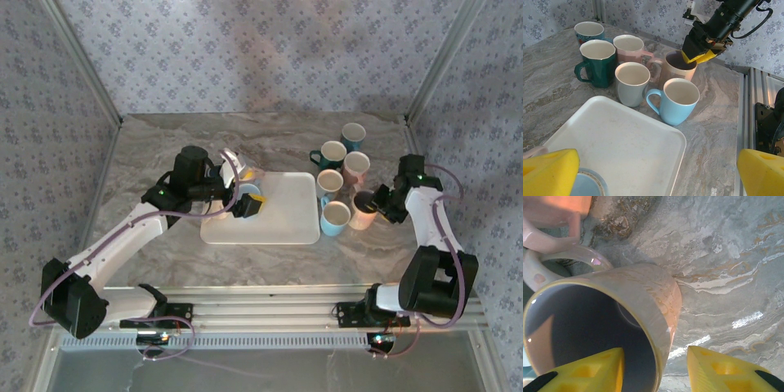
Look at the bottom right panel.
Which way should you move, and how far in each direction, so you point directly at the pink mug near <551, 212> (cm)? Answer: Left 8.6 cm, up 7.7 cm.
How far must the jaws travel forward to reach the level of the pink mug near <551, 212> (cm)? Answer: 7.9 cm.
